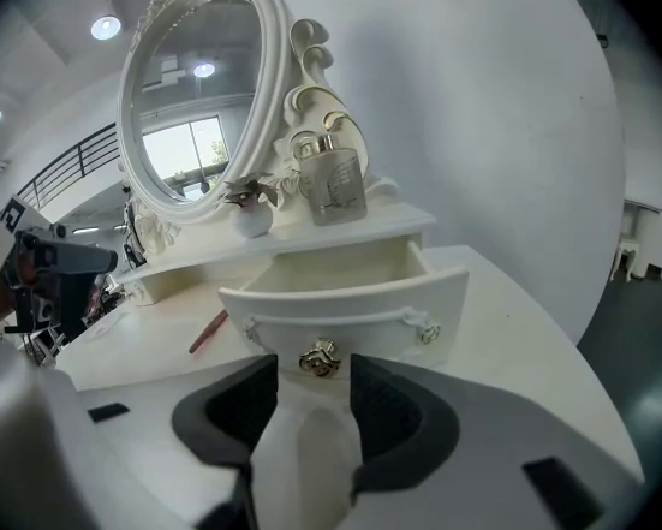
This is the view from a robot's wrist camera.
[request] Point to the gold knob, then give the depth in centimetres.
[reply] (317, 357), 9.7 centimeters
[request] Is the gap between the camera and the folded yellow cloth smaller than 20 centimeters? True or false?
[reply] I don't see the folded yellow cloth anywhere in the frame.
